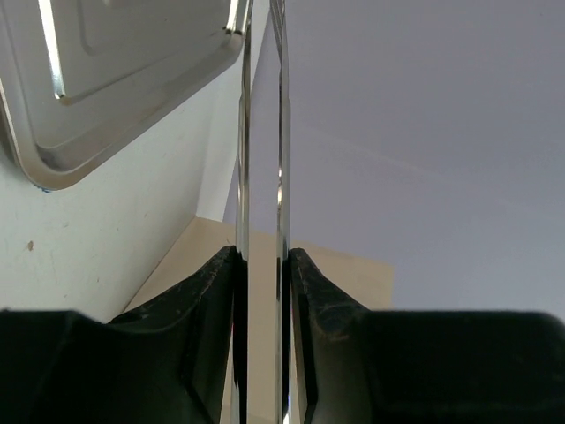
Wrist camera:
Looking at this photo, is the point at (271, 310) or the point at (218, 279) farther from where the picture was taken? point at (271, 310)
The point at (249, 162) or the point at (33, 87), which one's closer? point at (33, 87)
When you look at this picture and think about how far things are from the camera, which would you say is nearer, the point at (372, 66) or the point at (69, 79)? point at (69, 79)
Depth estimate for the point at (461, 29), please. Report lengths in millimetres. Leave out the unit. 507
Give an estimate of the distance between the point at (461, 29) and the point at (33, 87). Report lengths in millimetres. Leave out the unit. 561
